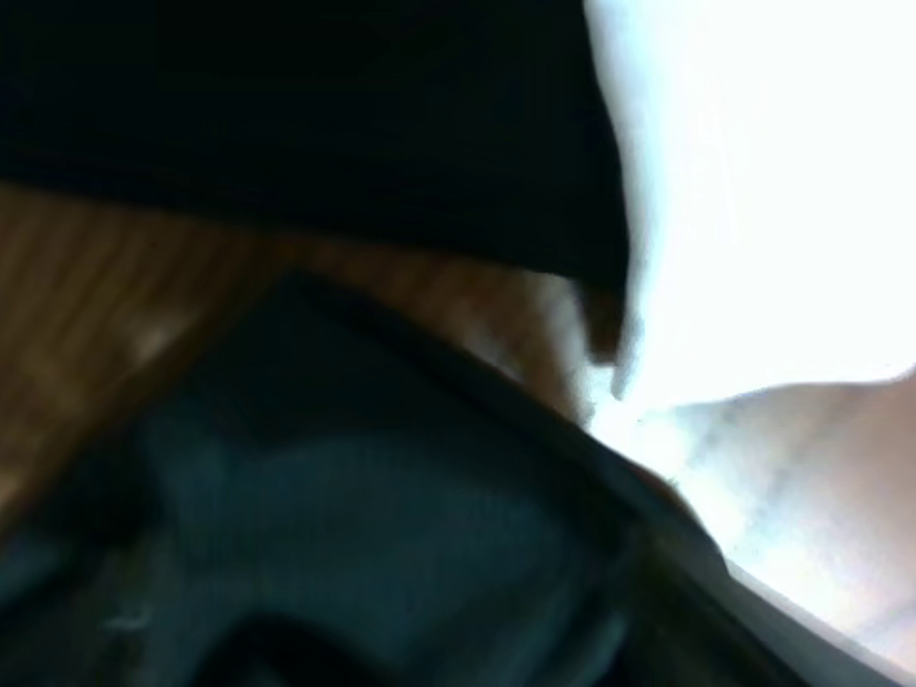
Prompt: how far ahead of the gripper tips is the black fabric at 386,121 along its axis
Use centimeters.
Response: 0.6 cm

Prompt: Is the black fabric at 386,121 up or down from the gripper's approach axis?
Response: up

